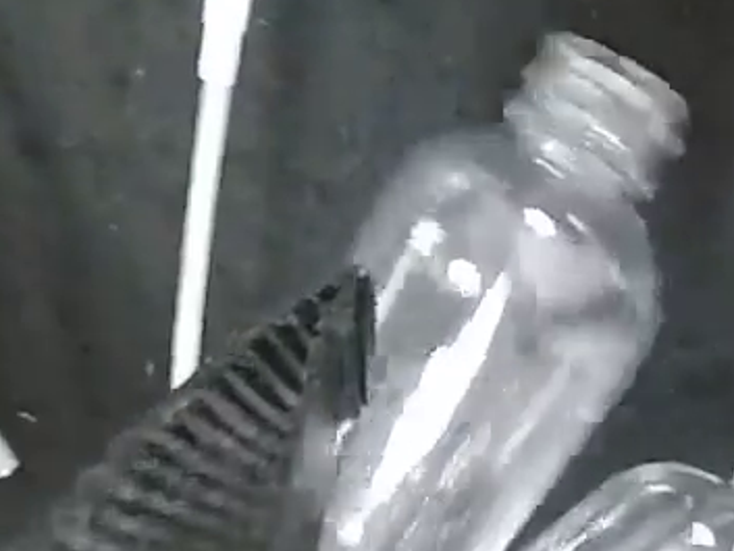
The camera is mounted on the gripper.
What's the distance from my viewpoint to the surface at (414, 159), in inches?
5.7 inches

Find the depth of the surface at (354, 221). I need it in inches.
6.0 inches

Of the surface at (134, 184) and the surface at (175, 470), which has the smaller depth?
the surface at (175, 470)

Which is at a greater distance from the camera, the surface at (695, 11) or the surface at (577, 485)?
the surface at (577, 485)

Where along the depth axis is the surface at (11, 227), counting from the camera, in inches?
6.5 inches

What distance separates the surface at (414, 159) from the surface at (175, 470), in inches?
2.6 inches

